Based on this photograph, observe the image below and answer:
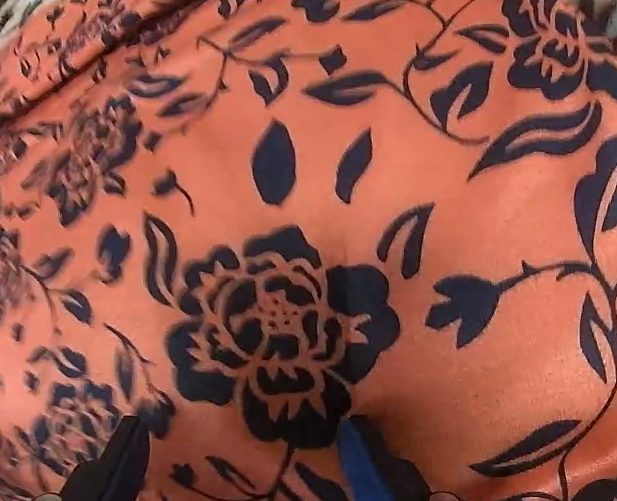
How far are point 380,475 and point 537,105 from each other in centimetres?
11.5

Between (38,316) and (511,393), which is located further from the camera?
(38,316)

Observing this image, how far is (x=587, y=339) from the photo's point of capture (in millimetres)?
88

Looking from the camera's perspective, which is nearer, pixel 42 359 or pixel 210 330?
pixel 210 330

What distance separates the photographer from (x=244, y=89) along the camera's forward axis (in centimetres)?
16.4

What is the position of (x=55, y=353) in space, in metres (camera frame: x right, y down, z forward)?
(-0.118, 0.046, 0.162)

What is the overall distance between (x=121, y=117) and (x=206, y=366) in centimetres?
14.2

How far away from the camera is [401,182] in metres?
0.124

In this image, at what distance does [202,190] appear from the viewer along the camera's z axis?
0.503ft

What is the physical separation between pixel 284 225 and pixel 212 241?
0.028 meters

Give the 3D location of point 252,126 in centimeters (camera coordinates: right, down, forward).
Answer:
(-2.0, -4.9, 15.4)

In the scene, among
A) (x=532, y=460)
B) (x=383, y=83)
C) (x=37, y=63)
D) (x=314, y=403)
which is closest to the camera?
(x=532, y=460)

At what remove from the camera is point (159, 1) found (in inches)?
8.72

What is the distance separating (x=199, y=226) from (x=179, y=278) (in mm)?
21

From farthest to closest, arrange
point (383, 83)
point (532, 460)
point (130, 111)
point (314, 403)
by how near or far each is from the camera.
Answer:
point (130, 111)
point (383, 83)
point (314, 403)
point (532, 460)

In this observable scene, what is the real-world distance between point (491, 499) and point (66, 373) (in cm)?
17.8

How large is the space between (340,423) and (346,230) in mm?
57

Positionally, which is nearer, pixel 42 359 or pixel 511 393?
pixel 511 393

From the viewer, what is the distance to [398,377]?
110 millimetres

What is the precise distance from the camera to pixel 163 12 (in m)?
0.228

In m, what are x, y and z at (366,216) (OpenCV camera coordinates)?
(0.018, -0.011, 0.125)

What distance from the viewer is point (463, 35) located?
0.433ft

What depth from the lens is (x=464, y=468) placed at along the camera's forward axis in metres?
0.096
